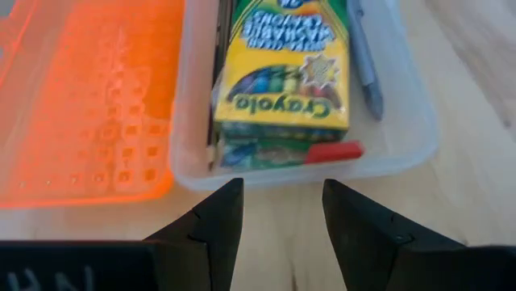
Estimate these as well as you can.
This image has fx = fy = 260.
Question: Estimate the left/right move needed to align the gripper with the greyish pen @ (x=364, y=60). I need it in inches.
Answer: right 2 inches

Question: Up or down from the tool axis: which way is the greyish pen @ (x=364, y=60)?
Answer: up

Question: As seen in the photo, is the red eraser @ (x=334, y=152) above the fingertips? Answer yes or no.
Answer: yes

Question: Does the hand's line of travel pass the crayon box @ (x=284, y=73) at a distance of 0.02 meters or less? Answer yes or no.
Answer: no

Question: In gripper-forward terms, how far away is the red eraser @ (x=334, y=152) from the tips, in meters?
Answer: 0.04 meters

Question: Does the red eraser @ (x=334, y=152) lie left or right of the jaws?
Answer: right

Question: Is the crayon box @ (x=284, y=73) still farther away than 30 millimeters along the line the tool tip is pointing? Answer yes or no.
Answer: yes

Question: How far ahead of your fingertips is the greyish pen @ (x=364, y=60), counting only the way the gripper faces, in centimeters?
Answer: 8 centimeters

